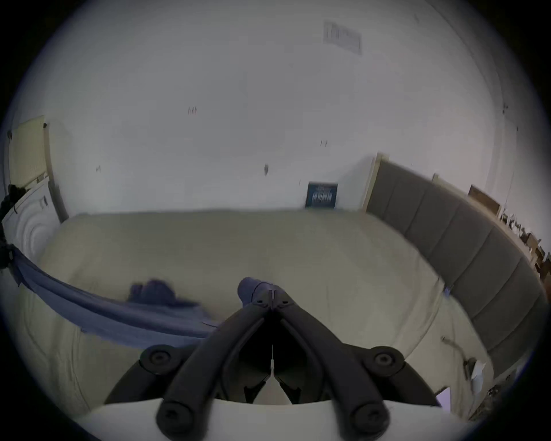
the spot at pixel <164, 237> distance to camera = 49.5 cm
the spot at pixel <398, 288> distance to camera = 34.6 cm
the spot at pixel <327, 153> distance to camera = 73.7 cm
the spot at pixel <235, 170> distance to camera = 71.5 cm
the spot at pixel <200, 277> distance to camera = 37.7 cm
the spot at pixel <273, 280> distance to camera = 39.3 cm
